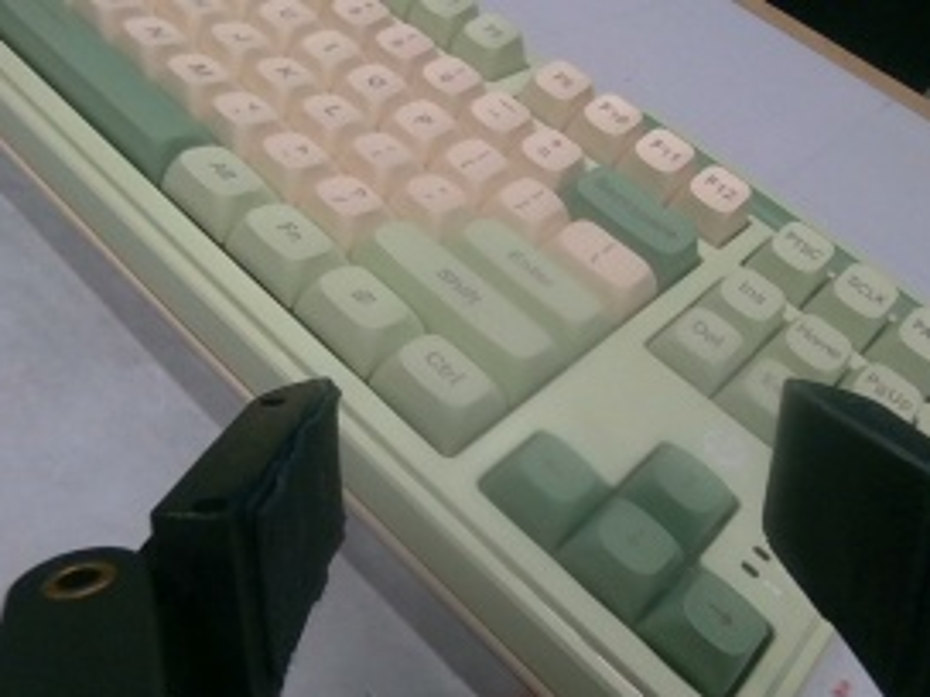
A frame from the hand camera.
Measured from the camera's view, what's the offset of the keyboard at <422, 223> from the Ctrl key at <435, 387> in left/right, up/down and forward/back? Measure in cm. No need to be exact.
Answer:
left by 1 centimeter / up by 4 centimeters / forward by 3 centimeters
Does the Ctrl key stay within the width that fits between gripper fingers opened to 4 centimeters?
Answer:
yes
